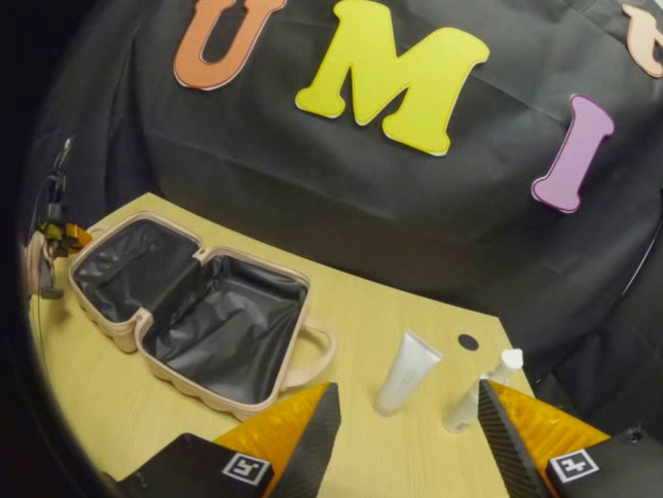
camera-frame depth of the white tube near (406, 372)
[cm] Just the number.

41

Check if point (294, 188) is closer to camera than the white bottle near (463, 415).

No

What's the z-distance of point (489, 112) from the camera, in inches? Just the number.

25

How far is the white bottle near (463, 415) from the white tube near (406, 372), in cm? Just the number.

14

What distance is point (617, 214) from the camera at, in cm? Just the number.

68

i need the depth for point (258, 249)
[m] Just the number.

0.86

